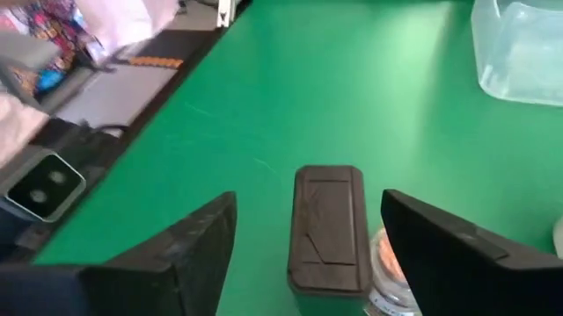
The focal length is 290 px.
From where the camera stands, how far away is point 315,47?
0.34 meters

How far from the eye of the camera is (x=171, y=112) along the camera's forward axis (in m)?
0.29

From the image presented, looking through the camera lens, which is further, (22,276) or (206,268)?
(206,268)

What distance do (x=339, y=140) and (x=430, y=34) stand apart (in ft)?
0.68

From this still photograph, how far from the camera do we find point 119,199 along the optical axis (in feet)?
0.74

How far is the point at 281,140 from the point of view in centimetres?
25.0

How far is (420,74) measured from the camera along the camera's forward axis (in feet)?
0.95

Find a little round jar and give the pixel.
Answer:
(386, 262)

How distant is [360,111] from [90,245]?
0.800 ft

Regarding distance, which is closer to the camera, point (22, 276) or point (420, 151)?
point (22, 276)

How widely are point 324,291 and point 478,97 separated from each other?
249 mm

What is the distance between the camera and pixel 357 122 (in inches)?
10.06

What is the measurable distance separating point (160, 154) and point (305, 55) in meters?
0.20

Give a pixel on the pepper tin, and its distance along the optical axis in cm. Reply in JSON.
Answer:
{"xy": [328, 226], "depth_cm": 12.6}

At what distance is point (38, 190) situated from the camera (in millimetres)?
222

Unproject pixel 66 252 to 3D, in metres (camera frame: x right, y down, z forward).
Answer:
(-0.154, 0.067, 0.202)

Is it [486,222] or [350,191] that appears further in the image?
[486,222]

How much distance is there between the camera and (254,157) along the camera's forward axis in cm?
24.1

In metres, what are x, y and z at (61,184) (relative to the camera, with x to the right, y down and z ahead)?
(-0.185, 0.022, 0.237)
